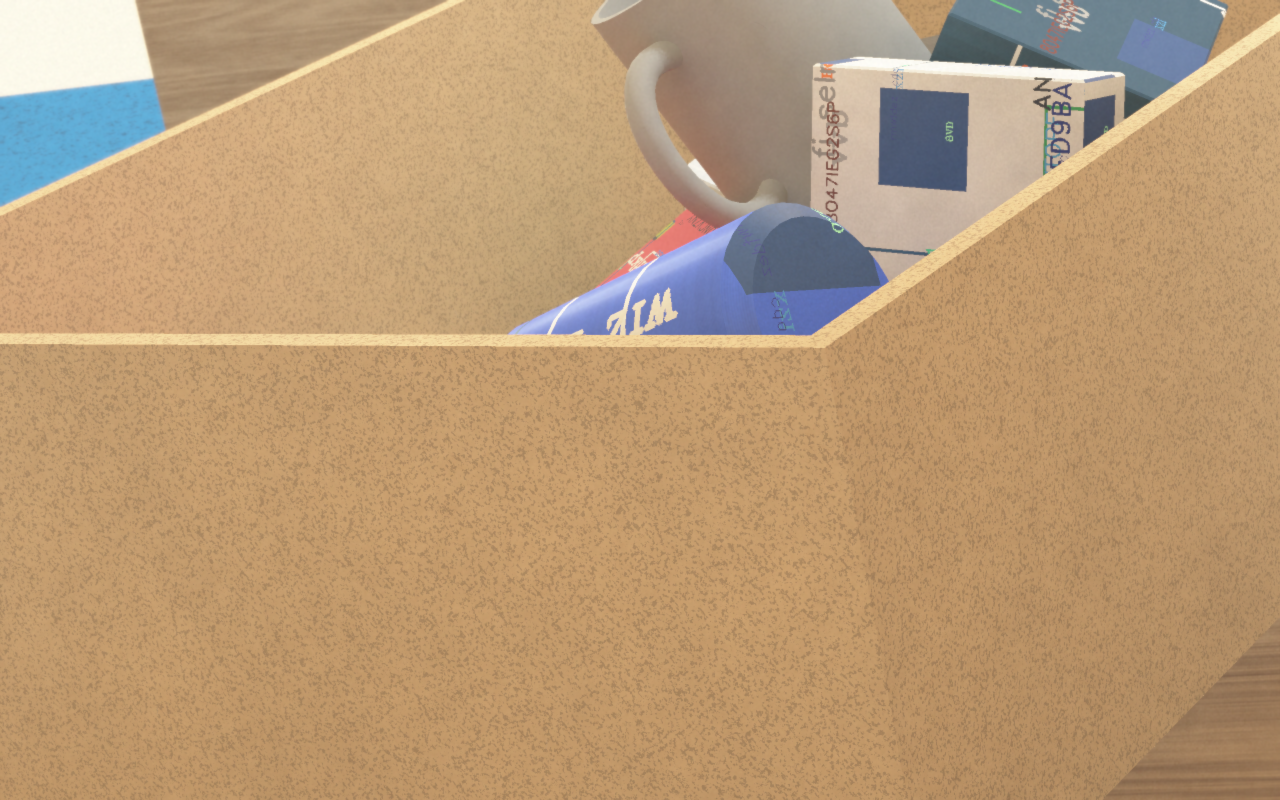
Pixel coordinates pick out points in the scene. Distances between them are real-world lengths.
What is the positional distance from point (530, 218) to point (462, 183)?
4.7 cm

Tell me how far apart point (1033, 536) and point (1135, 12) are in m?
0.25

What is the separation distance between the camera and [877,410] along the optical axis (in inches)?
34.39

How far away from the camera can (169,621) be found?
1010 millimetres

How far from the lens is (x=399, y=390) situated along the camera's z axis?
93.1cm

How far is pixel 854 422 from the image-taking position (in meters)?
0.86

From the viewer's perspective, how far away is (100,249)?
3.963 feet

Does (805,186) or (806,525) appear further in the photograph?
(805,186)

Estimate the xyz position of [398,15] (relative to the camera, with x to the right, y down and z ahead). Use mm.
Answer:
(-267, -425, 3875)

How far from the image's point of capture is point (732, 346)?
86.8 cm

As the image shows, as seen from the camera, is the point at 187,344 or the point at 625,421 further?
the point at 187,344

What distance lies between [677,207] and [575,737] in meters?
0.59

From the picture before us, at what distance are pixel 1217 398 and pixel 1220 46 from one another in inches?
16.48

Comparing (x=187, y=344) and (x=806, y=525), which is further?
(x=187, y=344)

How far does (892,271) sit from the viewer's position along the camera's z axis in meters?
1.06

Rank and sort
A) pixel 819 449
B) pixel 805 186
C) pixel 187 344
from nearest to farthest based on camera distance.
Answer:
pixel 819 449, pixel 187 344, pixel 805 186

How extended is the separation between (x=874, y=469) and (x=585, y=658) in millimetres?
106

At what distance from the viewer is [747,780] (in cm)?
91.5

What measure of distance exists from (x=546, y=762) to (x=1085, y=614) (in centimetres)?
15.5

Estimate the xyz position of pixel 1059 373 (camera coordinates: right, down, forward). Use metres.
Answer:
(0.114, -0.007, 0.955)

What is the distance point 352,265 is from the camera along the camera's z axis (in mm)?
1322

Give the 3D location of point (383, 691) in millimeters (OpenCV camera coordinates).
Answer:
(-71, 81, 974)

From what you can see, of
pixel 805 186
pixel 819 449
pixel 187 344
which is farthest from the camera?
pixel 805 186
